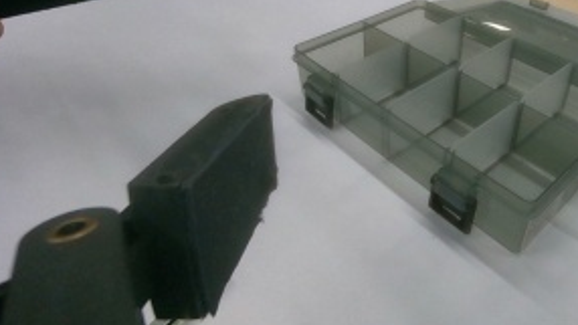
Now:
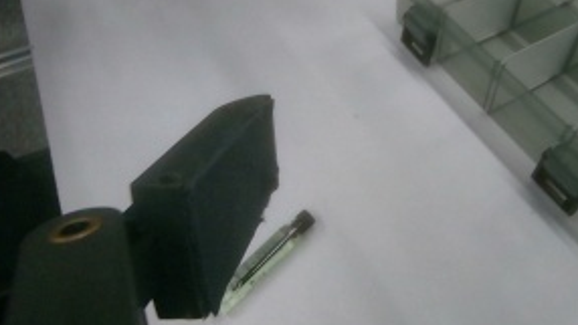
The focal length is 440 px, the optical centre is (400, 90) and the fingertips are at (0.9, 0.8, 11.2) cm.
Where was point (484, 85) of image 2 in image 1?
[379, 134]
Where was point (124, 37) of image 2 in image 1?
[30, 142]
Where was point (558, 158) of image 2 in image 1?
[445, 180]
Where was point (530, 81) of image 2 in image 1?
[422, 126]
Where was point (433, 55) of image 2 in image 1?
[334, 117]
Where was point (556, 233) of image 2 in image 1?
[456, 251]
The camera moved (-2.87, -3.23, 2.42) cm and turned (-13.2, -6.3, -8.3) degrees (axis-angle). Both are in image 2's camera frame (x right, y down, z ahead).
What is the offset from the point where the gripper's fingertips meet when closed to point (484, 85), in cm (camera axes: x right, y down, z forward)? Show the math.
Match in image 1: (379, 134)
Lens distortion: small
Corrected for the turn = (379, 134) rotated by (13.2, 6.3, 8.3) degrees = (429, 32)
Parallax in x = 429 - 484 = -55 px
Pixels from centre = 429 - 400 = 29 px
Depth = (focal length * move right - pixels from centre * move ahead) / parallax = (440 * (-2.87) - 29 * 2.42) / (-55) = (-1262.8 - 70.18) / (-55) = -1332.98 / (-55) = 24.2 cm
Right of the camera = (x - centre x) * depth / focal length = (484 - 400) * 24.2 / 440 = 4.6 cm
Down from the camera = (y - centre y) * depth / focal length = (85 - 90) * 24.2 / 440 = -0.3 cm
From the fingertips = (right, down, depth) - fingertips = (4.6, -0.3, 24.2) - (0.9, 0.8, 11.2) = (3.7, -1.1, 13.0) cm
Between the fingers? no
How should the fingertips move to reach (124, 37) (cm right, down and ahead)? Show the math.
Match in image 1: (30, 142)
Lens distortion: small
Corrected for the turn = (30, 142) rotated by (13.2, 6.3, 8.3) degrees = (106, -7)
Parallax in y = -7 - 37 = -44 px
Pixels from centre = -7 - 90 = -97 px
Depth = (focal length * move down - pixels from centre * move ahead) / parallax = (440 * (-3.23) - (-97) * 2.42) / (-44) = (-1421.2 - (-234.74)) / (-44) = -1186.46 / (-44) = 27.0 cm
Right of the camera ≈ -17.1 cm
Down from the camera ≈ -3.3 cm
From the fingertips = (right, down, depth) - fingertips = (-17.1, -3.3, 27.0) - (0.9, 0.8, 11.2) = (-18.0, -4.1, 15.8) cm
Between the fingers? no
